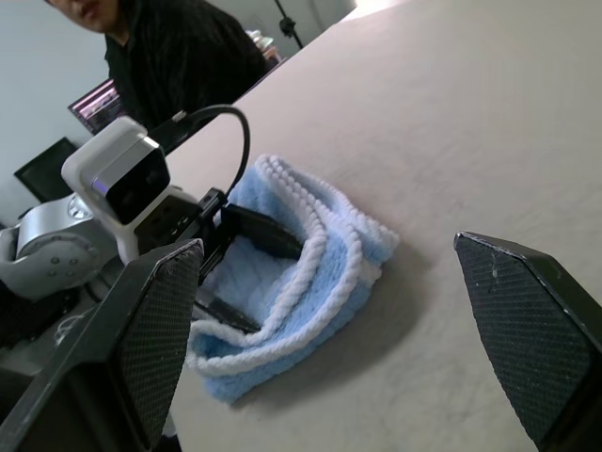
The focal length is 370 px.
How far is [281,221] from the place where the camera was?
24.3cm

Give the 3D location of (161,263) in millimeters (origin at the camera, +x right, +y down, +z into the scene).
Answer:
(-28, 8, 76)

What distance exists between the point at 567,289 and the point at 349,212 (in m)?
0.144

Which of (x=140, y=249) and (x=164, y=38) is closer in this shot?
(x=140, y=249)

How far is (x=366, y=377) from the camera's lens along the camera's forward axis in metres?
0.160

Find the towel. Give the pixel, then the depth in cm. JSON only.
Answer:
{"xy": [310, 283], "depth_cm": 19.1}

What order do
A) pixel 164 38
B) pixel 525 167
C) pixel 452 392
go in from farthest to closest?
pixel 164 38
pixel 525 167
pixel 452 392

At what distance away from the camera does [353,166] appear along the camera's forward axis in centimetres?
29.7

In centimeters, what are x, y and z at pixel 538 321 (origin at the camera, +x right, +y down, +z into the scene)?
(4.5, 1.8, 6.8)

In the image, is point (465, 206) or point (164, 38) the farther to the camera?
point (164, 38)

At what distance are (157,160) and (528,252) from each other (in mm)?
188

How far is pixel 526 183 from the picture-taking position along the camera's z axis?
0.624 feet

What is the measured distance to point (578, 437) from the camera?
6.2 centimetres

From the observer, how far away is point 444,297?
0.547 feet

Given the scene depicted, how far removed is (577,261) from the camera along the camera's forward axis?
148 millimetres

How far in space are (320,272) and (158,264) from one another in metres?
0.122

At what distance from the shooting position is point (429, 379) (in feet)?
0.475

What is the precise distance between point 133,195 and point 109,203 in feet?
0.043

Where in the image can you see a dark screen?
[41, 170]
